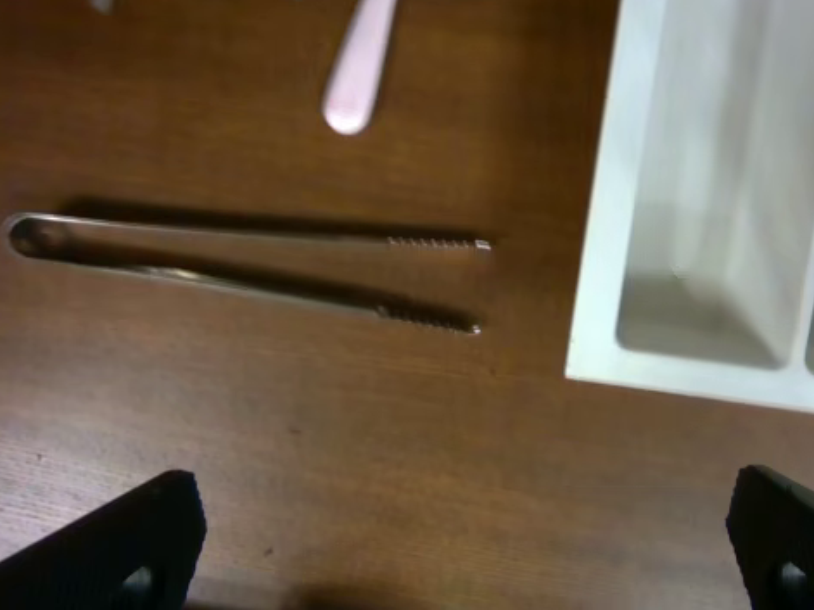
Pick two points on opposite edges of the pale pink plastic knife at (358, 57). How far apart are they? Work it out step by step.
Real size ≈ 2.2 cm
Endpoints: (339, 52), (382, 64)
Size in pixels = sqrt((382 - 339)^2 + (64 - 52)^2) = 45 px
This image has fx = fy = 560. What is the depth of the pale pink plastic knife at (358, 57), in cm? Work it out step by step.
Depth = focal length * real size / size in pixels = 560 * 2.2 / 45 = 27.4 cm
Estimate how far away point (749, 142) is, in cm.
26.6
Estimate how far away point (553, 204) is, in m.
0.27
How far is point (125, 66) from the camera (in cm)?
27.2
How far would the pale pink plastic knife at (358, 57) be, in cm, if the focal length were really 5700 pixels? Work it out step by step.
Depth = focal length * real size / size in pixels = 5700 * 2.2 / 45 = 278.7 cm
